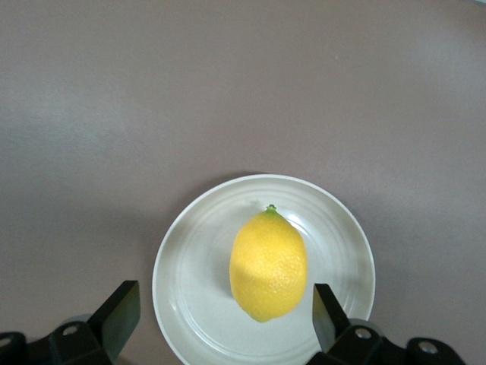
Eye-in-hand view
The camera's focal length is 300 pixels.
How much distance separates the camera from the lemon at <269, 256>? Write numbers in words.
Twenty-two centimetres.

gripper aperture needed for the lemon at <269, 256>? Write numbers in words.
Seven centimetres.

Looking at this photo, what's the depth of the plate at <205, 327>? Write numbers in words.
Twenty-seven centimetres.

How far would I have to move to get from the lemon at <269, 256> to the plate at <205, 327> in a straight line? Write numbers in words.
Eleven centimetres.

